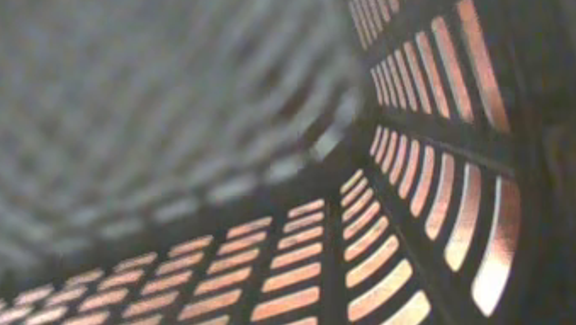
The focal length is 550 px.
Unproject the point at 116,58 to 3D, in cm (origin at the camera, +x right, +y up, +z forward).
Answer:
(-10.3, 6.2, 32.8)

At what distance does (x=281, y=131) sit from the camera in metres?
0.328

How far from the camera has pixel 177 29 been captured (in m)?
0.325

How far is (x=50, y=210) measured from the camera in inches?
13.81

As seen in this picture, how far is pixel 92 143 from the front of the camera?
34.0 cm

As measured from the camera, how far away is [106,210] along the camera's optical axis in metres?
0.346

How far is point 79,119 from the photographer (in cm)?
33.9

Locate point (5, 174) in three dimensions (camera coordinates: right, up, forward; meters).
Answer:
(-0.184, -0.008, 0.352)

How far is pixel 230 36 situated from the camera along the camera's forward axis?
1.057 ft

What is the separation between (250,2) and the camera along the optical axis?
0.318m

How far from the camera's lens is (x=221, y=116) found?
1.080 feet
